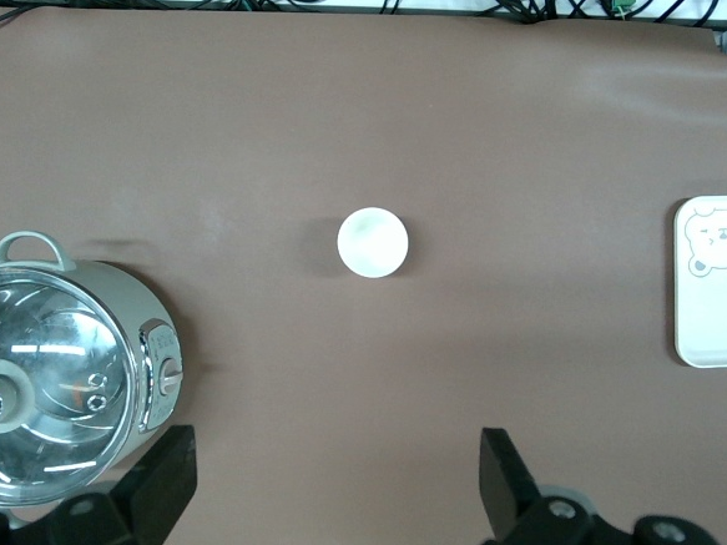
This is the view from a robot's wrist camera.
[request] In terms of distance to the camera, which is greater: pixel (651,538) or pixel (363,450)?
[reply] pixel (363,450)
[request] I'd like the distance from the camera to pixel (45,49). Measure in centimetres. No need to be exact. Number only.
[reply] 60
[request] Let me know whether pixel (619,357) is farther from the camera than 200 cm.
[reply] No
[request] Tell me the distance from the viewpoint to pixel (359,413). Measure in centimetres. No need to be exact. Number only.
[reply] 62
